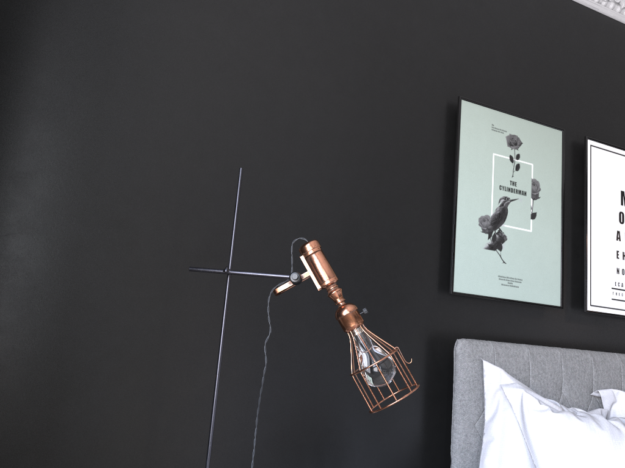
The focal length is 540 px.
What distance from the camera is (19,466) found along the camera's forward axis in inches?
76.5

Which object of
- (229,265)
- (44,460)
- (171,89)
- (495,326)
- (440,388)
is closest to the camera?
(229,265)

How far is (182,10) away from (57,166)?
0.89 m

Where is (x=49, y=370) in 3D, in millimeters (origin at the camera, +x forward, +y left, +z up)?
(2016, 981, -470)

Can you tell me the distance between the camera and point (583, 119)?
11.2 feet

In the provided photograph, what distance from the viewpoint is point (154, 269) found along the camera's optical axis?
222cm

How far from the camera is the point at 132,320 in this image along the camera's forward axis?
2.16 m

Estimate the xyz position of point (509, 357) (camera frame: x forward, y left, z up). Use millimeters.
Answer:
(2728, -995, -568)

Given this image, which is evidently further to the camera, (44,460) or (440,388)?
(440,388)

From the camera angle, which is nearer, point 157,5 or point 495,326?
point 157,5

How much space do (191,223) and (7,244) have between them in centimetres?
69

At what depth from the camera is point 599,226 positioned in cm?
328

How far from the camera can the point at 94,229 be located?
7.02 ft

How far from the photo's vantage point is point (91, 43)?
2217mm

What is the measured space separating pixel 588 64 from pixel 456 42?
1065 millimetres

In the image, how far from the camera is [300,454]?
2382 mm

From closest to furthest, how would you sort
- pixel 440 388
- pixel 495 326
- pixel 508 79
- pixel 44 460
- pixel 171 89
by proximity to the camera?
pixel 44 460 → pixel 171 89 → pixel 440 388 → pixel 495 326 → pixel 508 79

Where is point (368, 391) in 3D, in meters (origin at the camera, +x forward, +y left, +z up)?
(2.56, -0.26, -0.69)

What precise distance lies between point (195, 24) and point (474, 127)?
155 cm

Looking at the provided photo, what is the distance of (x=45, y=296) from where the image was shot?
204 cm

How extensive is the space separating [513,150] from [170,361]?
217cm

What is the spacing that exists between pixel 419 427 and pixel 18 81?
2.32 meters

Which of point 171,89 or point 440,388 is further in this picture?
point 440,388
